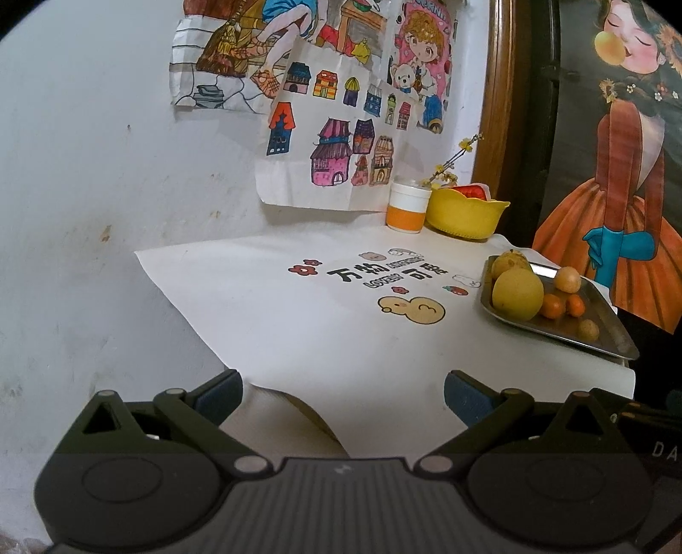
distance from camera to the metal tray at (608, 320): 313 mm
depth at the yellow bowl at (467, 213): 602 mm
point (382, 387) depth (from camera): 187 mm
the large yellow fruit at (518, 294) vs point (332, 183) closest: The large yellow fruit at (518, 294)
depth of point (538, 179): 797 mm
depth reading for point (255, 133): 372 mm
